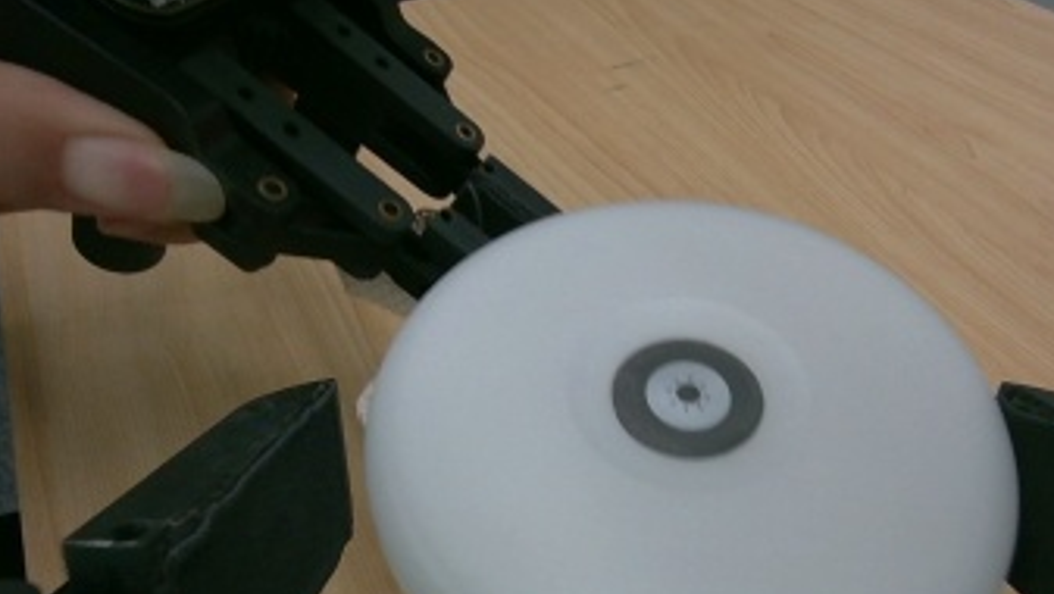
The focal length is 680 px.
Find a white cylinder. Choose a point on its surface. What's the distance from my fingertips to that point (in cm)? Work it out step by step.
Where the fingertips would meet: pixel (652, 414), depth ≈ 11.2 cm
White cylinder: pixel (689, 464), depth ≈ 7.4 cm
Forward = object depth - fingertip depth = 7.4 - 11.2 = -3.8 cm
Right of the fingertips ≈ 0.1 cm
Down from the fingertips ≈ 0.3 cm
Total distance = sqrt(forward^2 + right^2 + down^2) = sqrt((-3.8)^2 + 0.1^2 + 0.3^2) = 3.8 cm
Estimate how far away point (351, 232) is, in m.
0.136
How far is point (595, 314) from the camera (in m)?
0.087
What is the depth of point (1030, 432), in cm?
8.0
